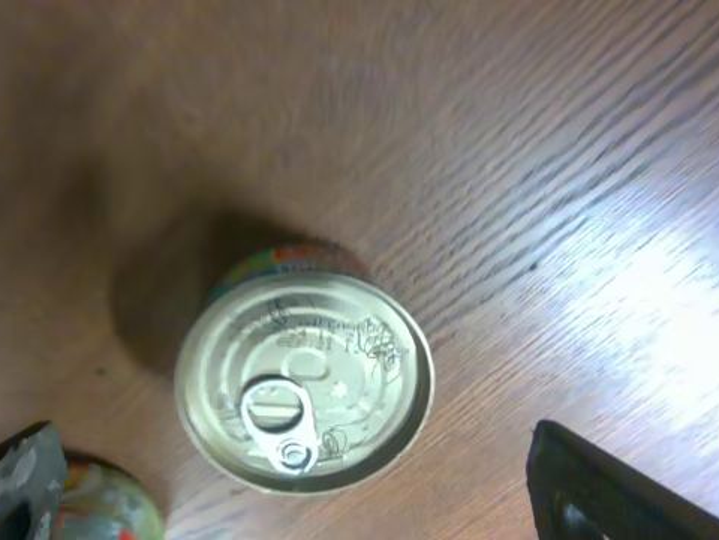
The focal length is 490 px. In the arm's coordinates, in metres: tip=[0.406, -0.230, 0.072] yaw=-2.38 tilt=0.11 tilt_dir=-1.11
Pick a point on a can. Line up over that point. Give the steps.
Can: at (304, 383)
Going straight down, the gripper lands at: (295, 336)
Gap right in the picture ≈ 0.003 m
Gap up in the picture ≈ -0.014 m
Picture right, in the arm's axes = (cos(yaw), sin(yaw)) = (cos(-2.38), sin(-2.38)) = (-0.724, -0.690)
Picture up, in the arm's axes = (-sin(yaw), cos(yaw)) = (0.690, -0.724)
Move = gap right × picture right + gap up × picture up = 0.003 × (-0.724, -0.690) + (-0.014) × (0.690, -0.724) = (-0.012, 0.008) m
New position = tip + move = (0.406, -0.230) + (-0.012, 0.008) = (0.394, -0.222) m
Length of the move = √((-0.012)² + 0.008²) = 0.014 m
Lined up before the move (within 0.02 m)? 0.014 < 0.02, so yes
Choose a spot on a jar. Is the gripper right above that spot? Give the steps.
Jar: at (110, 510)
Going straight down, the gripper lands at: (295, 336)
Gap right in the picture ≈ -0.067 m
Gap up in the picture ≈ -0.076 m
Picture right, in the arm's axes = (cos(yaw), sin(yaw)) = (cos(-2.38), sin(-2.38)) = (-0.724, -0.690)
Picture up, in the arm's axes = (-sin(yaw), cos(yaw)) = (0.690, -0.724)
Move = gap right × picture right + gap up × picture up = -0.067 × (-0.724, -0.690) + (-0.076) × (0.690, -0.724) = (-0.004, 0.101) m
New position = tip + move = (0.406, -0.230) + (-0.004, 0.101) = (0.402, -0.129) m
Length of the move = √((-0.004)² + 0.101²) = 0.101 m
Lined up (within 0.02 m)? 0.101 ≥ 0.02, so no
